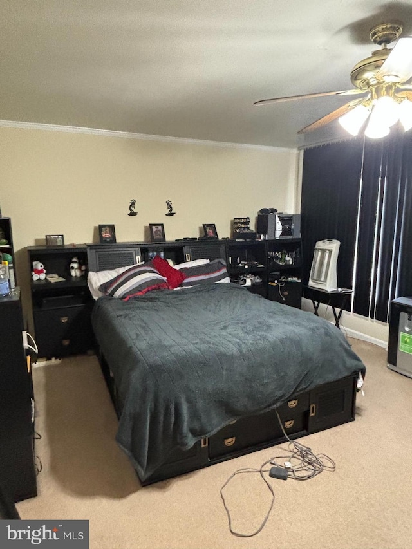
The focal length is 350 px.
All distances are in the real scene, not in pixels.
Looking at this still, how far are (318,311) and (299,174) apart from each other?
1932mm

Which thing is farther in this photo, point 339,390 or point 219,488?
point 339,390

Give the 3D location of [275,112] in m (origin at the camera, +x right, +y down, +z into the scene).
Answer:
(0.63, -1.45, 3.11)

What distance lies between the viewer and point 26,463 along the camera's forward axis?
5.86 ft

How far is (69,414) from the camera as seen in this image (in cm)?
260

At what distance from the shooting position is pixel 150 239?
4117mm

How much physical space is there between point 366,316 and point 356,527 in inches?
106

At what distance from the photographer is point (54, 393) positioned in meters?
2.89

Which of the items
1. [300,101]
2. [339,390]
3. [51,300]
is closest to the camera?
[339,390]

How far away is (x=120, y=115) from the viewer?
3195 millimetres

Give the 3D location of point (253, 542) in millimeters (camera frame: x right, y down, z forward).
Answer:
(213, 1206, 1558)

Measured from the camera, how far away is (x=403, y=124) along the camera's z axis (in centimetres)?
198

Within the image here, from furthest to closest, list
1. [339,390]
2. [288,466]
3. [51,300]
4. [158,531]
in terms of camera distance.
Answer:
[51,300], [339,390], [288,466], [158,531]

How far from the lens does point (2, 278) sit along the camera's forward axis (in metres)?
1.75

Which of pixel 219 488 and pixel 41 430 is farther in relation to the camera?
pixel 41 430

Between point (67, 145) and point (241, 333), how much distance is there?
280 centimetres

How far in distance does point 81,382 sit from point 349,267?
3.19 meters

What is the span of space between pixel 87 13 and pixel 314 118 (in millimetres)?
2372

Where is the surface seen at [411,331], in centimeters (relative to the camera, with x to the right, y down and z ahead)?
(181, 50, 305)

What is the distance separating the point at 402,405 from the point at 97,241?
3334mm

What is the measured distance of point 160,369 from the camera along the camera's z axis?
1.86m

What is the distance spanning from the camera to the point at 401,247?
3520mm

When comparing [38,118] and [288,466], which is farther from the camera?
[38,118]
